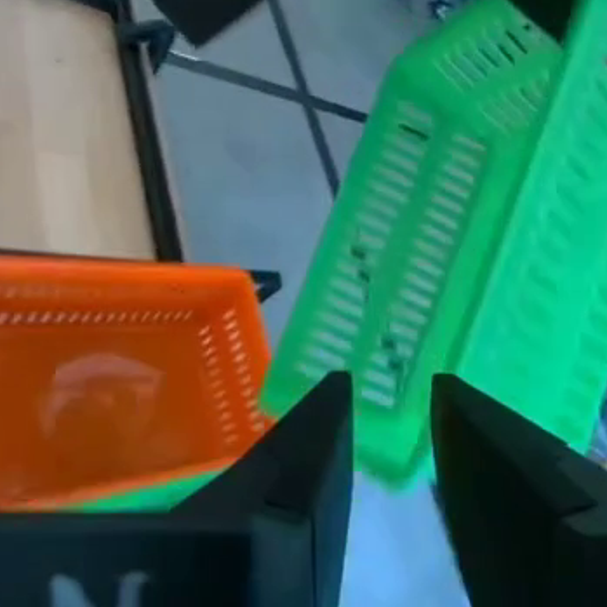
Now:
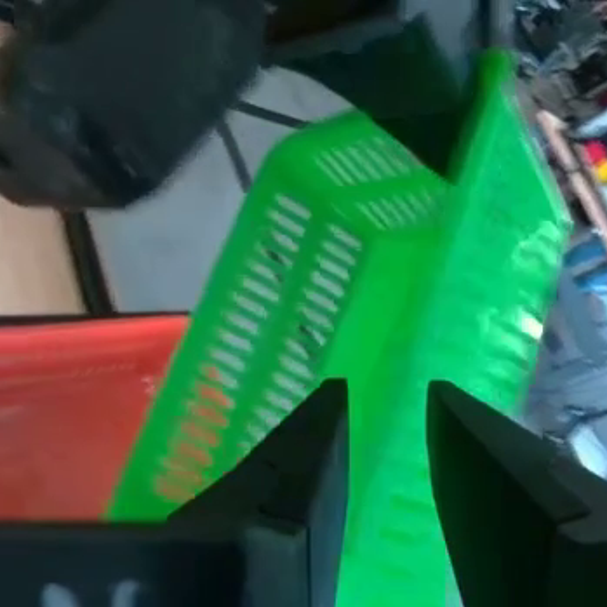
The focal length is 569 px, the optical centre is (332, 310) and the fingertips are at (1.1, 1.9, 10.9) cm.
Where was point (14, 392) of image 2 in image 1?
[80, 326]
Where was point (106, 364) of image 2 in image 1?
[166, 309]
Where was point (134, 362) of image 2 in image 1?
[191, 311]
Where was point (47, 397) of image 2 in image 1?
[111, 335]
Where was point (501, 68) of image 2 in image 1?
out of view
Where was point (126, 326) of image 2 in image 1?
[188, 270]
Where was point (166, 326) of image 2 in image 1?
[224, 275]
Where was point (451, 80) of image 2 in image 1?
out of view
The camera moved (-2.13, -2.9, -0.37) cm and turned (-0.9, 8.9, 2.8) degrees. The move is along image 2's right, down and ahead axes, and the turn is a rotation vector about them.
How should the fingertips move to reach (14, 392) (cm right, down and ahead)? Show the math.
Match in image 1: (80, 326)
Lens distortion: small
Corrected for the turn = (80, 326) rotated by (0.9, -8.9, -2.8) degrees = (-33, 334)
Disparity in y = 334 − 392 = -58 px
Pixels from centre = 334 − 310 = 24 px
Depth = (focal length × move down − pixels from centre × move ahead) ÷ disparity = (569 × (-2.9) − 24 × (-0.37)) ÷ (-58) = (-1650.1 − (-8.88)) ÷ (-58) = -1641.22 ÷ (-58) = 28.3 cm
Right of the camera ≈ -16.0 cm
Down from the camera ≈ 4.1 cm
From the fingertips = (right, down, depth) − fingertips = (-16.0, 4.1, 28.3) − (1.1, 1.9, 10.9) = (-17.1, 2.2, 17.4) cm
Is that point where the fingertips would close? no
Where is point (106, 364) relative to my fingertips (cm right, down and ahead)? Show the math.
Match in image 1: (166, 309)
Lens distortion: small
Corrected for the turn = (166, 309) rotated by (0.9, -8.9, -2.8) degrees = (65, 311)
Disparity in y = 311 − 364 = -53 px
Pixels from centre = 311 − 310 = 1 px
Depth = (focal length × move down − pixels from centre × move ahead) ÷ disparity = (569 × (-2.9) − 1 × (-0.37)) ÷ (-53) = (-1650.1 − (-0.37)) ÷ (-53) = -1649.73 ÷ (-53) = 31.1 cm
Right of the camera = (x − centre x) × depth ÷ focal length = (106 − 332) × 31.1 ÷ 569 = -12.4 cm
Down from the camera = (y − centre y) × depth ÷ focal length = (364 − 310) × 31.1 ÷ 569 = 3.0 cm
From the fingertips = (right, down, depth) − fingertips = (-12.4, 3.0, 31.1) − (1.1, 1.9, 10.9) = (-13.5, 1.1, 20.2) cm
Is that point where the fingertips would close? no
